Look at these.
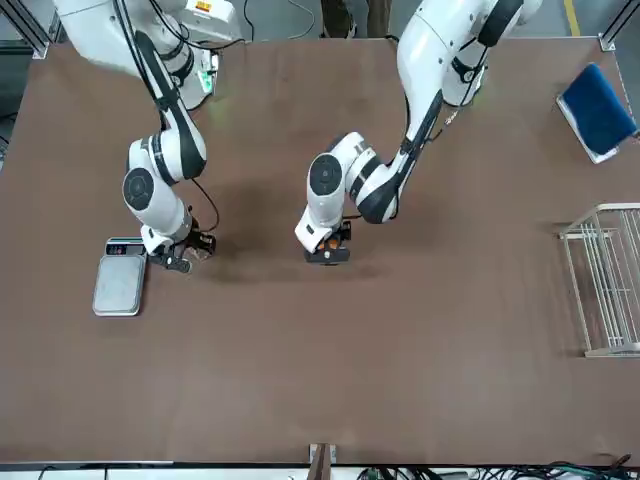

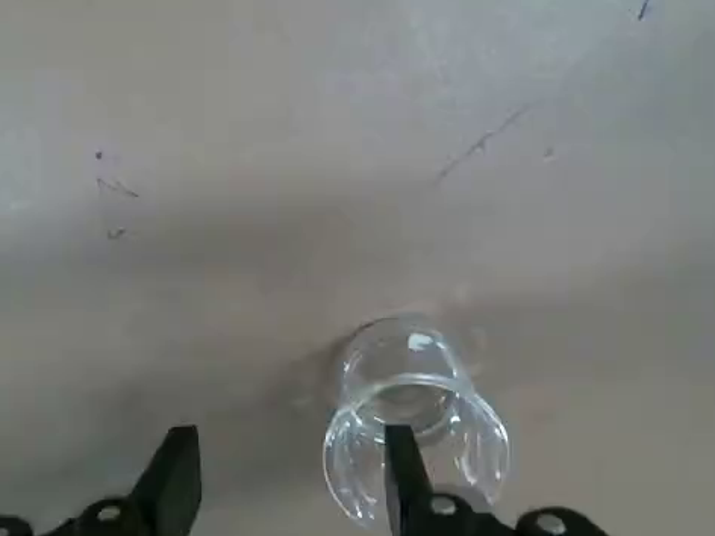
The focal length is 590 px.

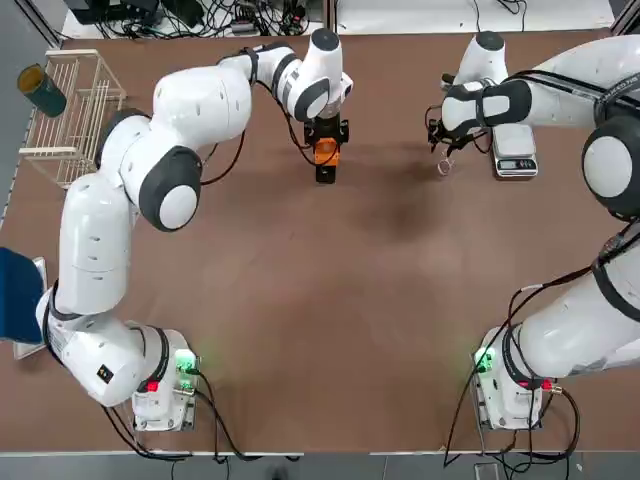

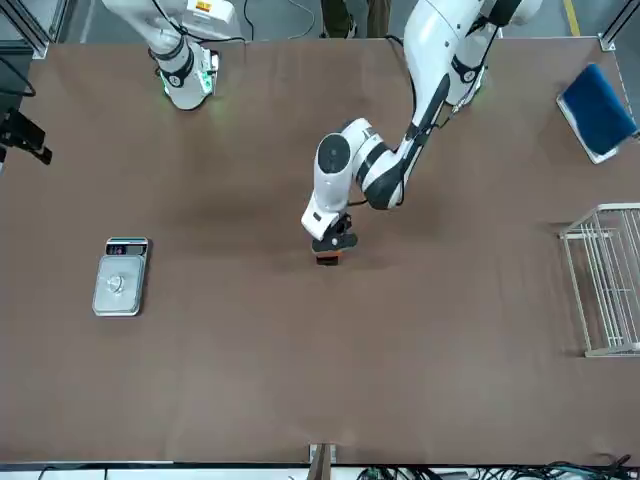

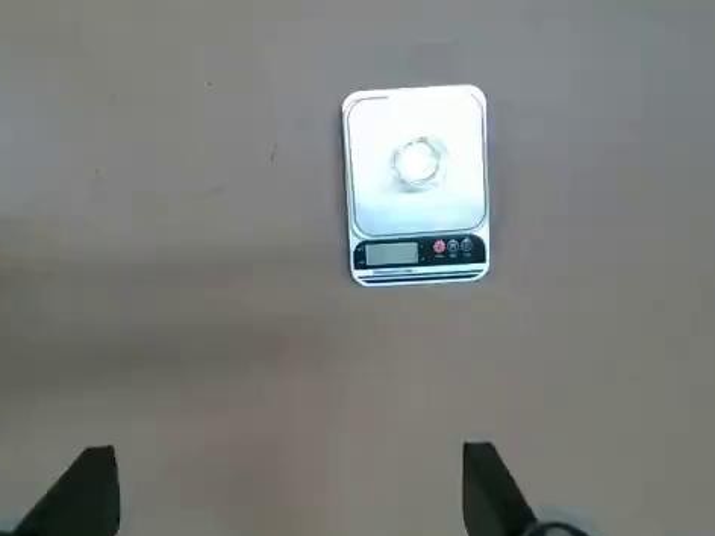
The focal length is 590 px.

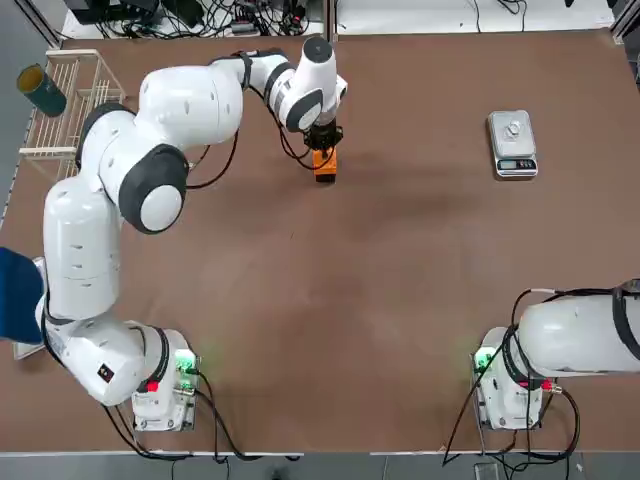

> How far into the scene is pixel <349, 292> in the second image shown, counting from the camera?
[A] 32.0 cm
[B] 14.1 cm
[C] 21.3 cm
C
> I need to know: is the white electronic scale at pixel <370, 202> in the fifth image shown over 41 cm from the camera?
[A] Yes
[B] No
A
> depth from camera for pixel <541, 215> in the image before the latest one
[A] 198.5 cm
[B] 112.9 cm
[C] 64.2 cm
C
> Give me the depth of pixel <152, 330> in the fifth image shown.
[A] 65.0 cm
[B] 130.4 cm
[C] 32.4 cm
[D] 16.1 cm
A
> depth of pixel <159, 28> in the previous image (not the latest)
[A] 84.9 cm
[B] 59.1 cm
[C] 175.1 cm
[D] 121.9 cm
B
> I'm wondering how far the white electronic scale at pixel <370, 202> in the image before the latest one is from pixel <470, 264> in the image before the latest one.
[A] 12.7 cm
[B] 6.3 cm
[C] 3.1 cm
A
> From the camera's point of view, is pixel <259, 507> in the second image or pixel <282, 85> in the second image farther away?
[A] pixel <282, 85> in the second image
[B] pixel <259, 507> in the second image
B
